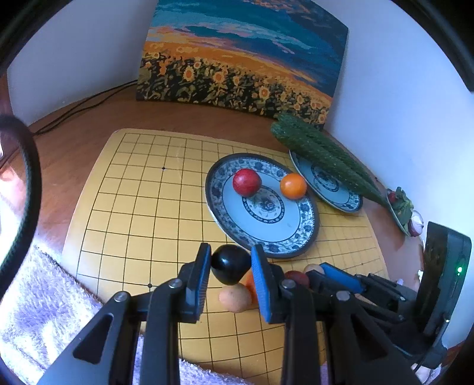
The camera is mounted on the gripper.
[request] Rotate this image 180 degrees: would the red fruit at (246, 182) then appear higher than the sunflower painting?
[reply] yes
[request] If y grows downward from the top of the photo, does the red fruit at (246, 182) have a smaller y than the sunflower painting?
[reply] no
